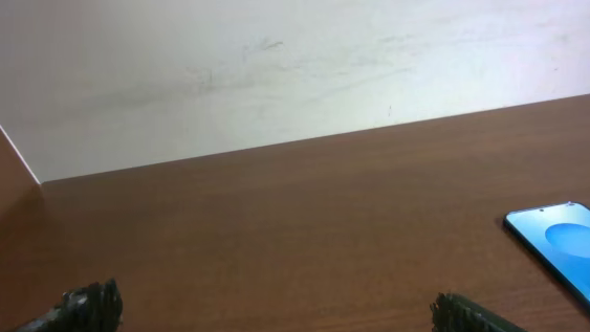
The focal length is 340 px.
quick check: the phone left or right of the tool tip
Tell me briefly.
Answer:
I'd say right.
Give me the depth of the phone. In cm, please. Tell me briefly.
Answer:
Maybe 30.4 cm.
